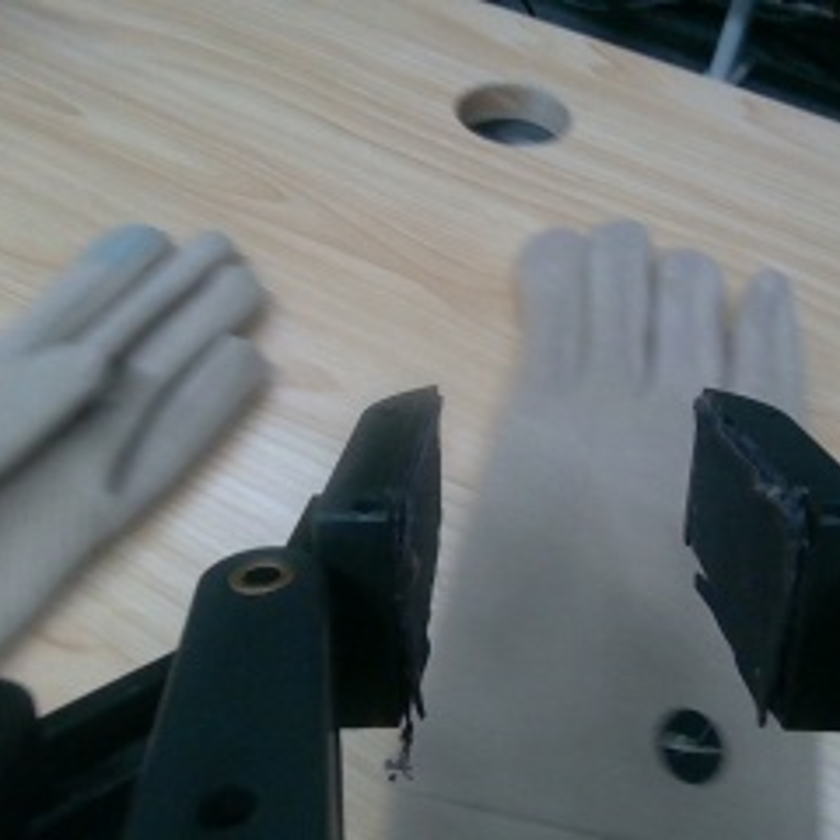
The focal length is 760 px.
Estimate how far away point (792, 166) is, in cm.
32.0
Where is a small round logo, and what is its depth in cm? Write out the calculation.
Position in the image: (691, 750)
Opposite edges: (659, 745), (722, 745)
Size in the image = 722 - 659 = 63 px
True size ~ 1.3 cm
Depth = focal length * true size / size in the image = 760 * 1.3 / 63 = 15.7 cm
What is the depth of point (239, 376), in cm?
21.3
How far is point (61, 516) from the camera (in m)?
0.178
